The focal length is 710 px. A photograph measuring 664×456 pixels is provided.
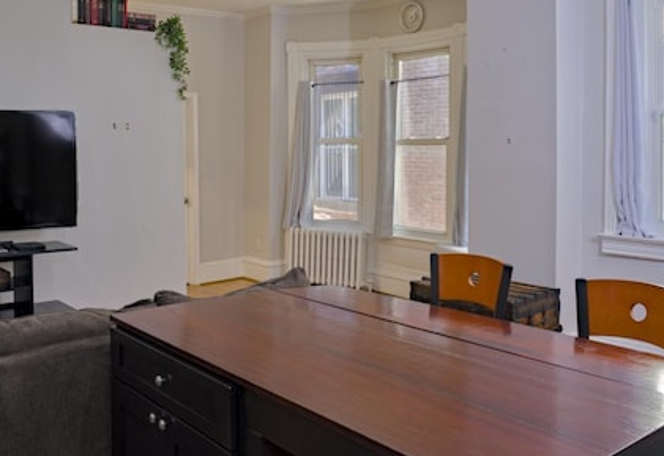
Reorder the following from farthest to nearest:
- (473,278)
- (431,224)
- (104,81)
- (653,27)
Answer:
1. (431,224)
2. (104,81)
3. (653,27)
4. (473,278)

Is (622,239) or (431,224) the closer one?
(622,239)

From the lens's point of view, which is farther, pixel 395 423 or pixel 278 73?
pixel 278 73

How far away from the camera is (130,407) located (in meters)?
2.10

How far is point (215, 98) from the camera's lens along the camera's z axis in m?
7.26

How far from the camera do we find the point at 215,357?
1.75 metres

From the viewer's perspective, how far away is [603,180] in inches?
176

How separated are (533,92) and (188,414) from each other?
3.41m

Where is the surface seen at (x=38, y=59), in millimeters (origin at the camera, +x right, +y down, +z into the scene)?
(-1991, -1146, 4722)

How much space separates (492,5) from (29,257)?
336 cm

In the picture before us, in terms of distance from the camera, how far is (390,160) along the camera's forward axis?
6.59 m

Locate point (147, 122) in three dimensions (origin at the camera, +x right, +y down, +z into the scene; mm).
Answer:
(-1436, -822, 5458)

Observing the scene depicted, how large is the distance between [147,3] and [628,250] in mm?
4844

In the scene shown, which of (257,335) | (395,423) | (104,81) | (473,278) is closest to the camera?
(395,423)

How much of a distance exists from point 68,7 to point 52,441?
361cm

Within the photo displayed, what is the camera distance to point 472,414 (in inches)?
54.7

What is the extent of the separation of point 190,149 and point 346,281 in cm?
206

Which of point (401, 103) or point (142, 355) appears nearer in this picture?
point (142, 355)

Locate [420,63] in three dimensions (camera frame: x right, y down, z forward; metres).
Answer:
(0.79, -1.48, 6.46)

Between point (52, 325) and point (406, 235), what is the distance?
476 centimetres

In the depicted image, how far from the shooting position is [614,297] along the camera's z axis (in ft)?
7.71

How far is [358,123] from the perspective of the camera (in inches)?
272

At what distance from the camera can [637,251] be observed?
4341 millimetres
